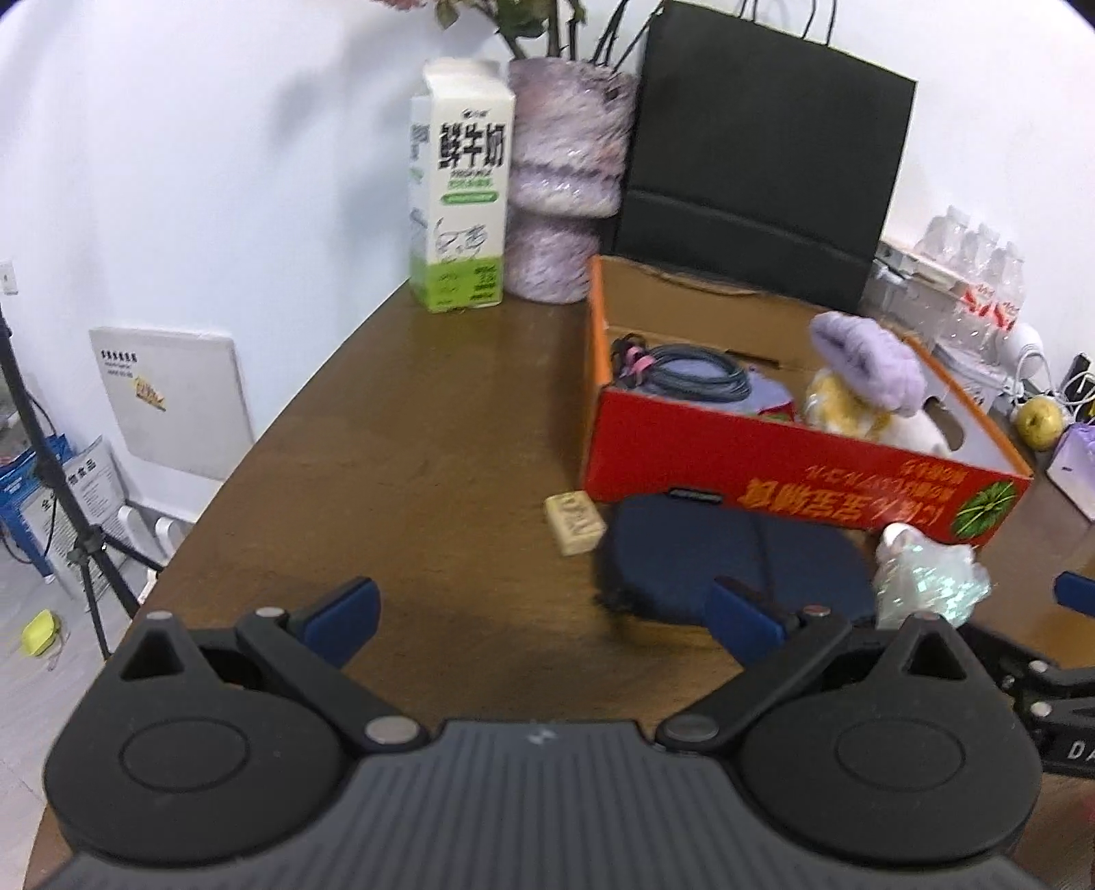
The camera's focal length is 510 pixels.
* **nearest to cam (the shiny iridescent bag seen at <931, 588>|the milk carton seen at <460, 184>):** shiny iridescent bag
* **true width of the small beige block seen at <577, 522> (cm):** 2.6
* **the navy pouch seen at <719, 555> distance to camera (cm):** 21.6
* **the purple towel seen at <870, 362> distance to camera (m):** 0.285
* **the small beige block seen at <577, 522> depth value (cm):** 24.8
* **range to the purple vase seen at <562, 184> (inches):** 15.9
